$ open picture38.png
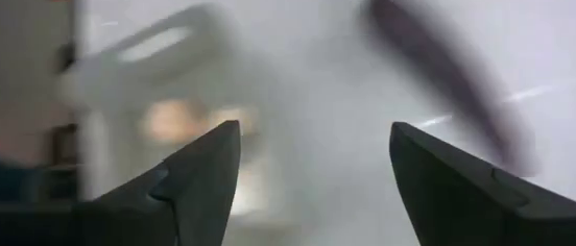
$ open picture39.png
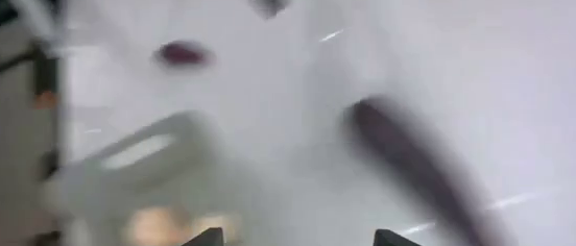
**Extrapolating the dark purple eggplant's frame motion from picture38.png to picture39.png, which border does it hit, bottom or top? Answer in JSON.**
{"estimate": "bottom"}

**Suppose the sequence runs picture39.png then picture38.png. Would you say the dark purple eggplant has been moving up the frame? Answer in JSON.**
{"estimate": "yes"}

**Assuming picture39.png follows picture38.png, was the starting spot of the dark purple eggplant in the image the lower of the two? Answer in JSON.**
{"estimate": "no"}

